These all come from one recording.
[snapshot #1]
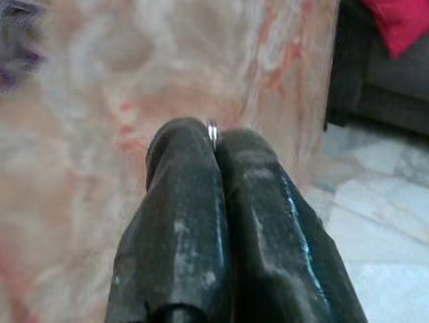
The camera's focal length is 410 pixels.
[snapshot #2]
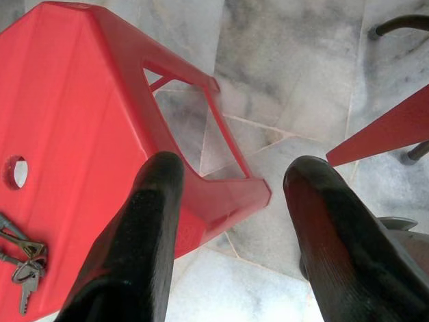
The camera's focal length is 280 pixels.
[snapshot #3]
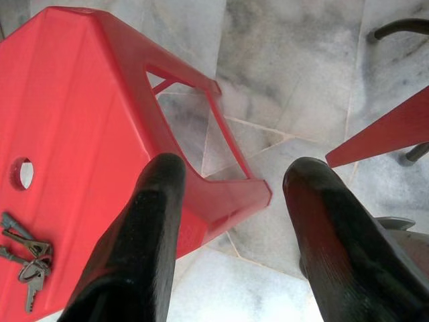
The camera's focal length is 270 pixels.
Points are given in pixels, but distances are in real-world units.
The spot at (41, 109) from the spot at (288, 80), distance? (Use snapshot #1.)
46.0 cm
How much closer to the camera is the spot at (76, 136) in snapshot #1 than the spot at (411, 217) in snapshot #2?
25.4 cm
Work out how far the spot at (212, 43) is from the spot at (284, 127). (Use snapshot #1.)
30.6 cm
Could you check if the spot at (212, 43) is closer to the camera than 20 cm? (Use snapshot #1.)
No
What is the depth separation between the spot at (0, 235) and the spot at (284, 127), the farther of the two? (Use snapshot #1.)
42.6 cm
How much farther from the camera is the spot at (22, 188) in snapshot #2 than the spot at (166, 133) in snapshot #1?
15.5 cm
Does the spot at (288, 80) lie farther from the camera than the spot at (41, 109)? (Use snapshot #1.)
Yes
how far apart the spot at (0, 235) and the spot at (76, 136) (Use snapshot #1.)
9.0 cm
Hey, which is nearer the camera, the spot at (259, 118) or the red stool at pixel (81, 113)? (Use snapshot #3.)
The red stool at pixel (81, 113)
